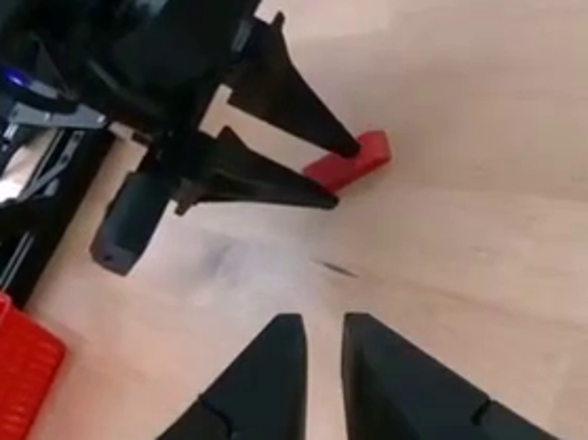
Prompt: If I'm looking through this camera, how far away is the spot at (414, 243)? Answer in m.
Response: roughly 0.315 m

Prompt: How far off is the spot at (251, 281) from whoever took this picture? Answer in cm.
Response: roughly 37.3 cm

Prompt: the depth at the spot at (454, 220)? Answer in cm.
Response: roughly 30.8 cm

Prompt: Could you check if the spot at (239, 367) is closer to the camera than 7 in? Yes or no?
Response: yes

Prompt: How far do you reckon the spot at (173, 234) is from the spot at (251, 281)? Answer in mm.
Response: roughly 91 mm

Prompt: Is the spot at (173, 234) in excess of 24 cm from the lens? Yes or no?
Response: yes

